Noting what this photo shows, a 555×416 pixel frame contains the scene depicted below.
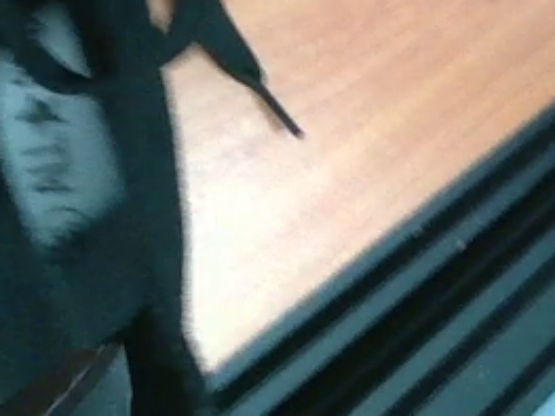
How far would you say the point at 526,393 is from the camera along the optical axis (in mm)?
309

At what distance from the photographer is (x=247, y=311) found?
24.4 cm

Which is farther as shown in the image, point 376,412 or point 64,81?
point 376,412

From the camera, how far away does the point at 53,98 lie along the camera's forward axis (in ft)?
0.564

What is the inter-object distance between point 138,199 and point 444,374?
0.482 feet

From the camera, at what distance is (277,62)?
23.6cm

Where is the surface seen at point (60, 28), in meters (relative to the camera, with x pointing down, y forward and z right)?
(-0.035, 0.163, -0.043)

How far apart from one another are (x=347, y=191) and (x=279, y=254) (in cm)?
2.9

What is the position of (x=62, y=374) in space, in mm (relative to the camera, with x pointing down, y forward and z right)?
(16, 87, -21)

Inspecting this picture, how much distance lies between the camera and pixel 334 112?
0.249m

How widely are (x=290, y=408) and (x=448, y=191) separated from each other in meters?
0.088

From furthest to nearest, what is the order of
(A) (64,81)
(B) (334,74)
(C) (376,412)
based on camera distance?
(C) (376,412) > (B) (334,74) > (A) (64,81)

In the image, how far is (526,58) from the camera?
0.945 ft

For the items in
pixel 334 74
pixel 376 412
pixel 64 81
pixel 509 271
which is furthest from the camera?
pixel 509 271

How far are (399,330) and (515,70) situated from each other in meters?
0.099

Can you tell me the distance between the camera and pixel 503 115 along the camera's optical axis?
0.940 ft

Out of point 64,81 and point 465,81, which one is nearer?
point 64,81

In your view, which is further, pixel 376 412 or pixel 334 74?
pixel 376 412

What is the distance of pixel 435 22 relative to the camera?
0.264 m

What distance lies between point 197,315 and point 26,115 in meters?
0.088

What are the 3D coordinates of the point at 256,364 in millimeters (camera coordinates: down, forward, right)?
(45, 252, -6)

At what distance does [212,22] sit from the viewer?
0.223m

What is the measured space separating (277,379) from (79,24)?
0.436 ft
